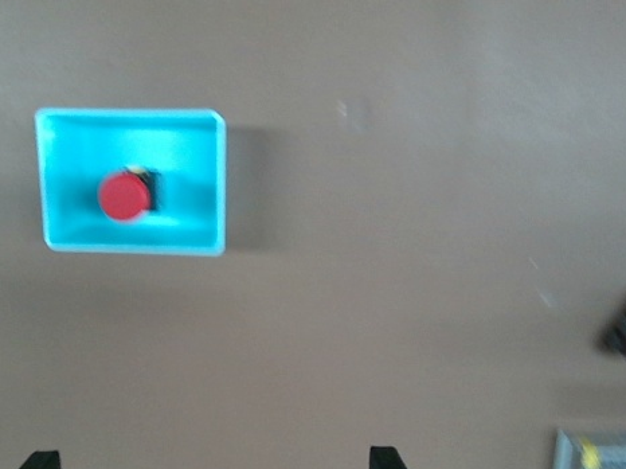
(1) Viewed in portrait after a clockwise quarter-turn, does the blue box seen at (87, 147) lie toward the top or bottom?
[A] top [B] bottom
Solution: A
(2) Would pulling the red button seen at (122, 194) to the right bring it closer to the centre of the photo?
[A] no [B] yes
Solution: B
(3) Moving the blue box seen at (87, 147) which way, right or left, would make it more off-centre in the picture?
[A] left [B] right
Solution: A
